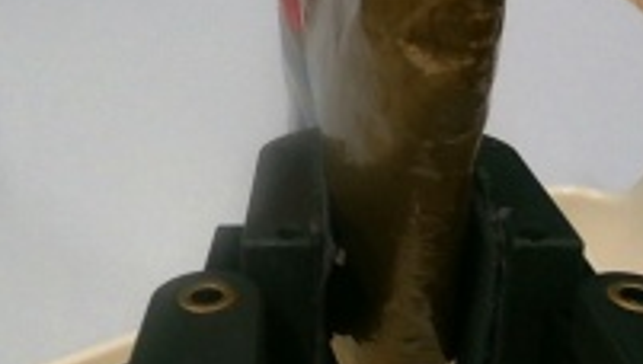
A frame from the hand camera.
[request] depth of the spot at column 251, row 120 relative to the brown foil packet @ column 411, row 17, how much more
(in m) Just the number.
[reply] 0.263
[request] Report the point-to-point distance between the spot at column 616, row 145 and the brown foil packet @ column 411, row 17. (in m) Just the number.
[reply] 0.300
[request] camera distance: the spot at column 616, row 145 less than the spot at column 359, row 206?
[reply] nope
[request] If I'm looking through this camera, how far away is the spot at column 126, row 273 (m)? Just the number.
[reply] 0.268
